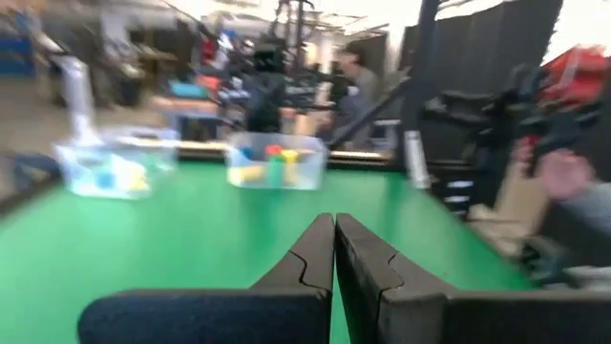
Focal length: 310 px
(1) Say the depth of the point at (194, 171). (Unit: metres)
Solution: Looks like 0.687 m.
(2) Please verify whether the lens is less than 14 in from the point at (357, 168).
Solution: no
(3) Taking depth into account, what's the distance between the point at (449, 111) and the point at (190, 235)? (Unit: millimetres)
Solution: Looks like 683 mm.
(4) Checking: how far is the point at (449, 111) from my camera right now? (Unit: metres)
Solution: 0.791 m.
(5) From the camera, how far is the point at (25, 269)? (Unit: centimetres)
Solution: Looks like 35.1 cm.
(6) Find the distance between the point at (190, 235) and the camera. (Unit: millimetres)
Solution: Roughly 445 mm from the viewpoint.
